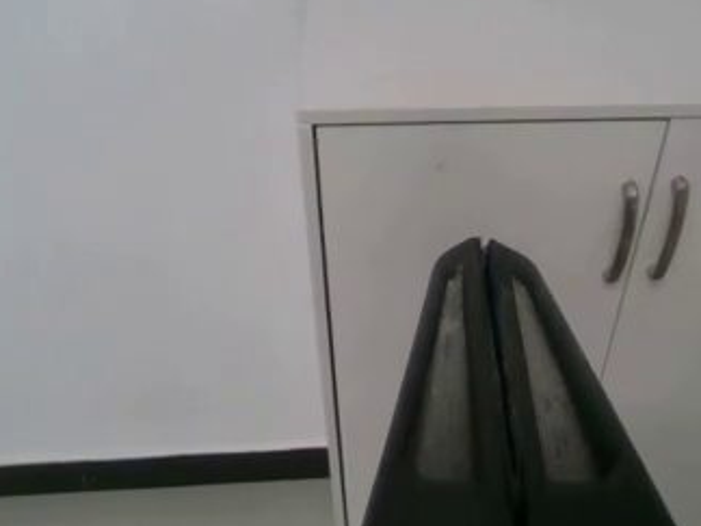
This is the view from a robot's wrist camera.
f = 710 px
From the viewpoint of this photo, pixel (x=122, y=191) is 0.870 m away.
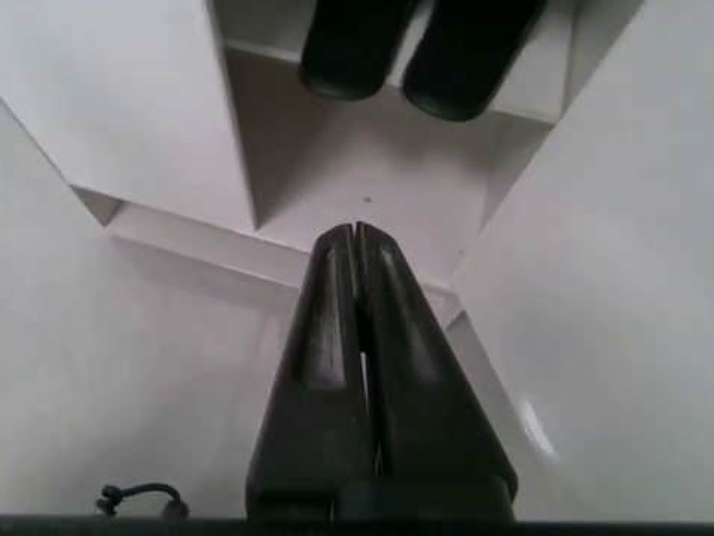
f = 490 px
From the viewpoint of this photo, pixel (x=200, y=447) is 0.726 m away.
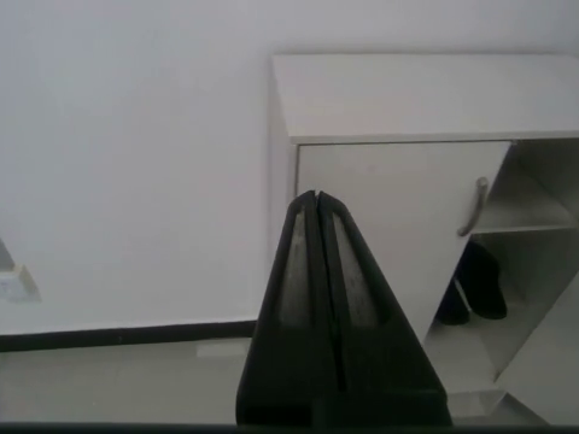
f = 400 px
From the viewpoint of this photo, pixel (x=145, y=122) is 0.709 m away.
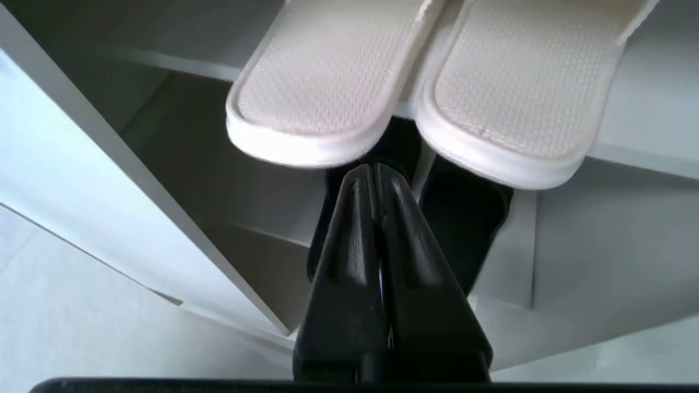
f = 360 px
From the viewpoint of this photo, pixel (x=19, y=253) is 0.900 m away.
